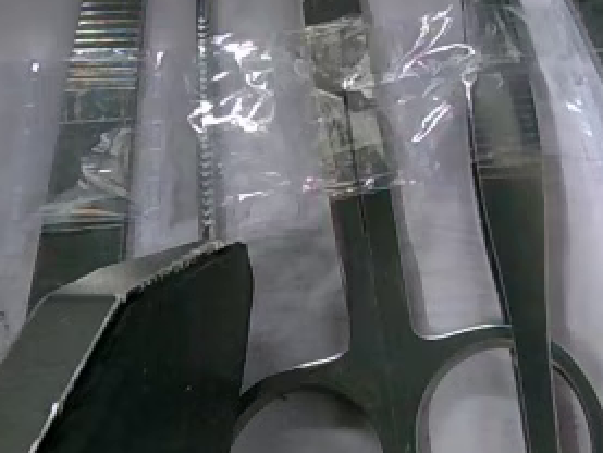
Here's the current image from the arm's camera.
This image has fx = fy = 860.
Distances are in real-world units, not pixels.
Please compute the straight-line distance between point column 434, row 371 and point column 336, row 70. Answer: Approx. 1.9 inches.
Are the camera and point column 62, row 282 separated by more than 8 inches? Answer: Nope.
How far is point column 120, row 64 from where the picture was taken? Answer: Approx. 5.2 inches.
Note to self: check how much farther point column 234, row 7 is from the camera than point column 434, row 371. Answer: Approx. 1.4 inches.
